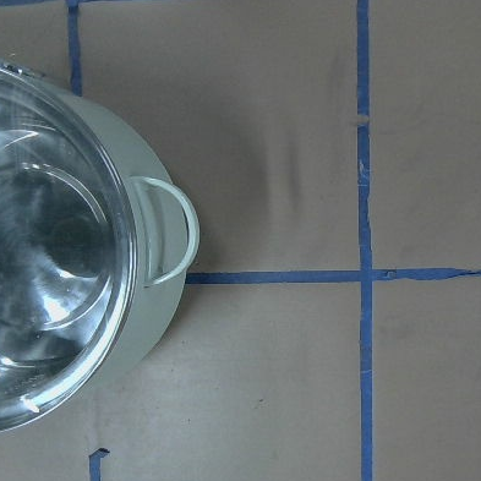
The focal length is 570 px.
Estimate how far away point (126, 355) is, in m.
0.41
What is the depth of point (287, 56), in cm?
46.8
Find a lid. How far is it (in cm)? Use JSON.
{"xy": [31, 233], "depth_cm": 45.0}
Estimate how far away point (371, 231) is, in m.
0.48
